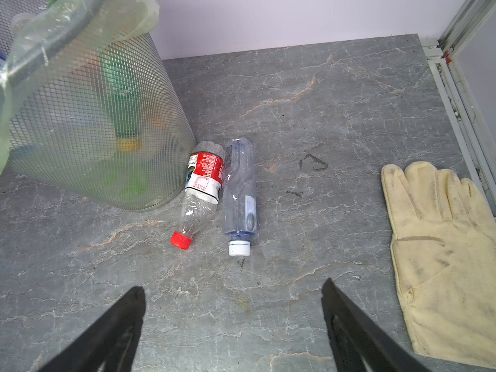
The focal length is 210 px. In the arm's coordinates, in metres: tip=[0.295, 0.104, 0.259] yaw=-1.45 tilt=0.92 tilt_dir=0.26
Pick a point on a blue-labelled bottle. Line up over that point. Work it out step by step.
Blue-labelled bottle: at (239, 205)
Where the gripper would land: (260, 288)
Gap right in the image: about -0.023 m
Gap up in the image: about 0.108 m
Image right, in the arm's axes = (cos(yaw), sin(yaw)) = (cos(-1.45), sin(-1.45)) = (0.121, -0.993)
Image up, in the arm's axes = (-sin(yaw), cos(yaw)) = (0.993, 0.121)
Move = gap right * image right + gap up * image up = -0.023 * (0.121, -0.993) + 0.108 * (0.993, 0.121) = (0.104, 0.036) m
Target = tip + move = (0.295, 0.104) + (0.104, 0.036) = (0.399, 0.140) m
Distance to move = sqrt(0.104^2 + 0.036^2) = 0.110 m
Already lined up (within 0.02 m)? 0.110 >= 0.02, so no
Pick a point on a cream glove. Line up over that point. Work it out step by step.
Cream glove: at (460, 297)
Where the gripper would land: (260, 288)
Gap right in the image: about 0.252 m
Gap up in the image: about -0.012 m
Image right, in the arm's axes = (cos(yaw), sin(yaw)) = (cos(-1.45), sin(-1.45)) = (0.121, -0.993)
Image up, in the arm's axes = (-sin(yaw), cos(yaw)) = (0.993, 0.121)
Move = gap right * image right + gap up * image up = 0.252 * (0.121, -0.993) + (-0.012) * (0.993, 0.121) = (0.019, -0.252) m
Target = tip + move = (0.295, 0.104) + (0.019, -0.252) = (0.314, -0.148) m
Distance to move = sqrt(0.019^2 + (-0.252)^2) = 0.253 m
Already lined up (within 0.02 m)? 0.253 >= 0.02, so no
